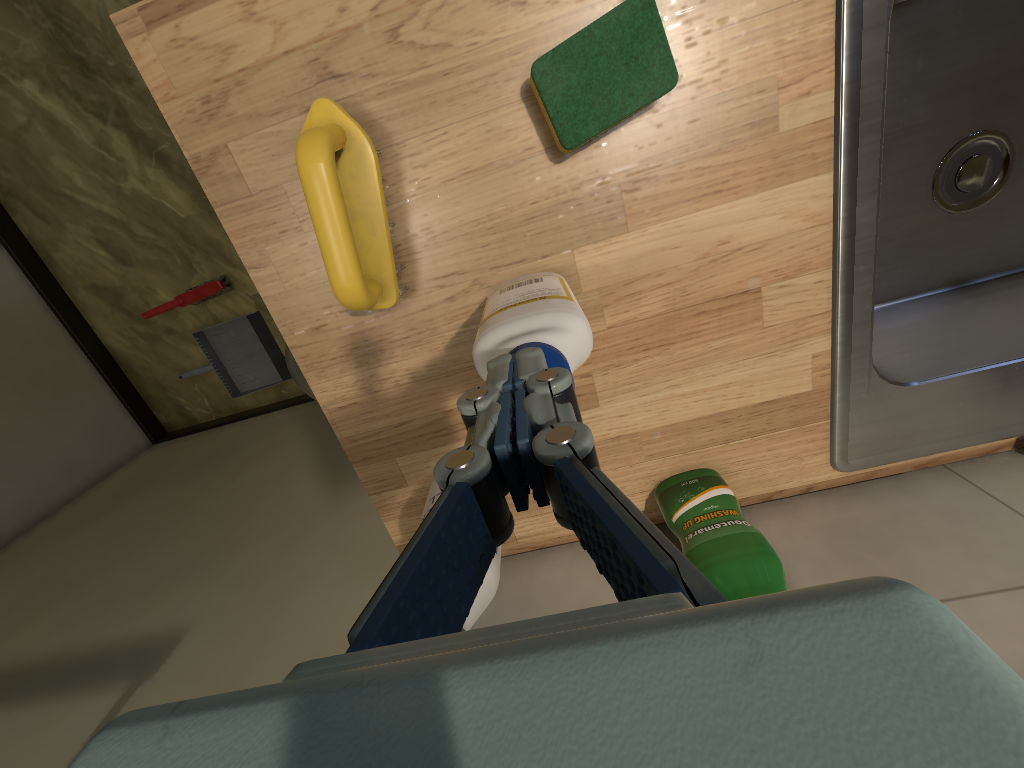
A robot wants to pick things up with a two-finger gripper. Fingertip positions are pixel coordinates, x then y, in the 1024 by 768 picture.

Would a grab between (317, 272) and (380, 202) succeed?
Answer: Yes

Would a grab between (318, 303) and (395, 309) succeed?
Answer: No

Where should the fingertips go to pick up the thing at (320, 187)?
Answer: [[307, 254], [393, 231]]

